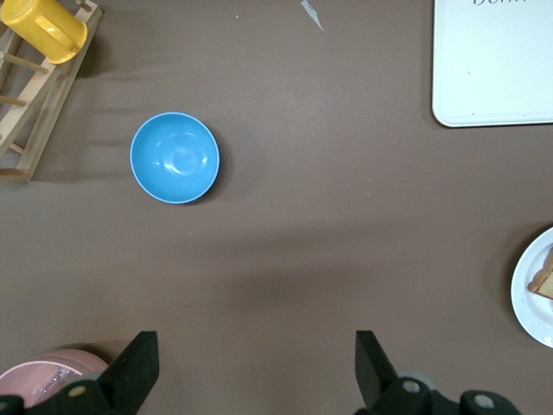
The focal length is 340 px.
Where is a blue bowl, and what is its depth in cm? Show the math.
Location: (174, 149)
Edges: (142, 125), (207, 190)
Size in the image = √((207 − 142)² + (190 − 125)²) = 92 px
True size ≈ 13.3 cm
Distance = focal length × true size / size in the image = 340 × 13.3 / 92 = 49.2 cm
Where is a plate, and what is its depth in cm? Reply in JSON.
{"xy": [532, 307], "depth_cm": 54.8}
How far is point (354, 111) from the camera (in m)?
0.53
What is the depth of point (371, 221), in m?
0.55
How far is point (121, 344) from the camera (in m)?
0.59
